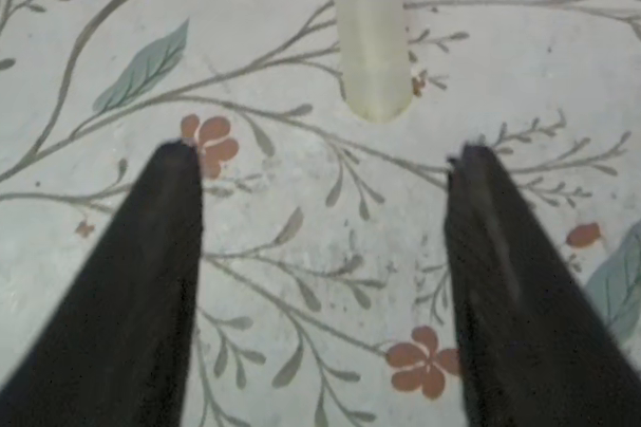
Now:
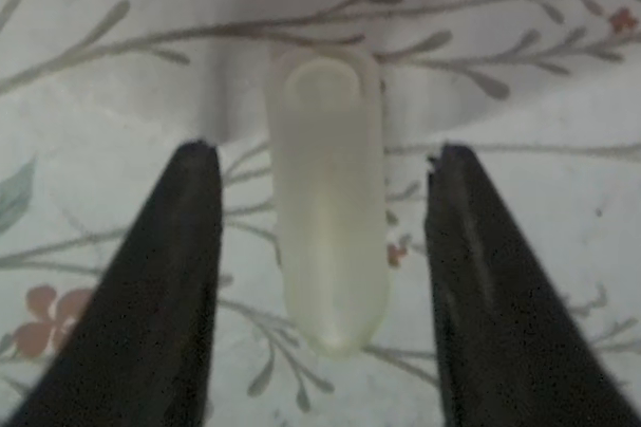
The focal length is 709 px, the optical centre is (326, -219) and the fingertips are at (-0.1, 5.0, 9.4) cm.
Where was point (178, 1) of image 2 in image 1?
out of view
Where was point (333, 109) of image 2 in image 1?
out of view
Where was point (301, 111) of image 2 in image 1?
out of view
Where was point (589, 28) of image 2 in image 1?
out of view
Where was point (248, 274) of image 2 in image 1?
[323, 102]
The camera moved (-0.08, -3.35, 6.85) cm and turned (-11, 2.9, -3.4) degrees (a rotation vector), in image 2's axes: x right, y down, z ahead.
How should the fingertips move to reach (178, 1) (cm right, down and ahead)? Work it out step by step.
In image 1: out of view, so can't triangulate
Estimated depth ≈ 9.6 cm
Right of the camera ≈ -2.0 cm
Down from the camera ≈ 2.8 cm
From the fingertips = (right, down, depth) − fingertips = (-2.0, 2.8, 9.6) − (-0.1, 5.0, 9.4) = (-1.9, -2.2, 0.2) cm
Between the fingers? no
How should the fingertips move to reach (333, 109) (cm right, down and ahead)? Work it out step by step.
In image 1: out of view, so can't triangulate
Estimated depth ≈ 9.6 cm
Right of the camera ≈ 0.1 cm
Down from the camera ≈ 4.2 cm
From the fingertips = (right, down, depth) − fingertips = (0.1, 4.2, 9.6) − (-0.1, 5.0, 9.4) = (0.2, -0.8, 0.2) cm
Between the fingers? maybe
